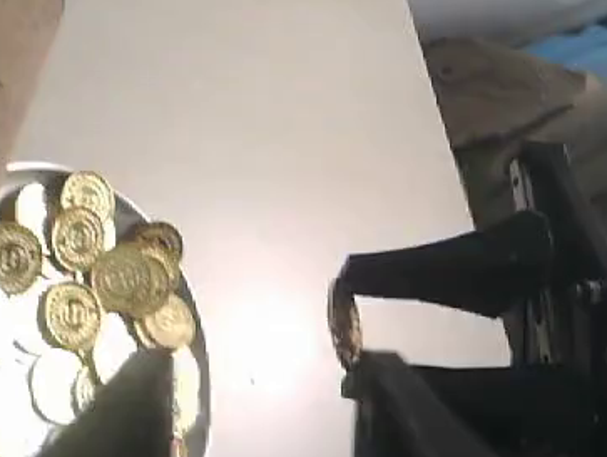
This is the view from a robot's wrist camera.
At what distance from the camera does point 204,290 appear, in m? Reply in plain English.
=> That's 0.507 metres.
Distance of point 147,434 from the lens, in m? Reply in plain English.
=> The depth is 0.093 metres.
From where this photo was taken, how far away is point 440,7, in m? Reply in plain English.
=> Maybe 1.262 metres.
From the camera, how far is point 367,404, in m? Reply in plain English.
=> About 0.103 metres from the camera.
Is point 17,431 at a shallower depth than point 189,77? (Y/N)
=> Y
